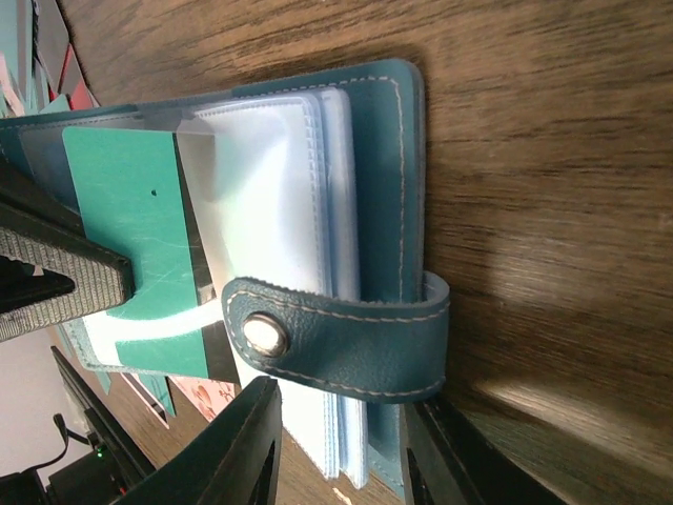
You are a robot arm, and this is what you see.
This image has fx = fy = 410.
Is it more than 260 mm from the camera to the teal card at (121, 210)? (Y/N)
N
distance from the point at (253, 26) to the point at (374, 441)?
roughly 108 mm
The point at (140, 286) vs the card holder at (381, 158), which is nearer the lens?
the card holder at (381, 158)
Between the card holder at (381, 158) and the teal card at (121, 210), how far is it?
roughly 84 mm
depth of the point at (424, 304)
roughly 73 mm
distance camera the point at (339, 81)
roughly 82 mm
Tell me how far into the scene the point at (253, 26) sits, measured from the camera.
roughly 100 mm
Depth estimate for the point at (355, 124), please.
roughly 81 mm
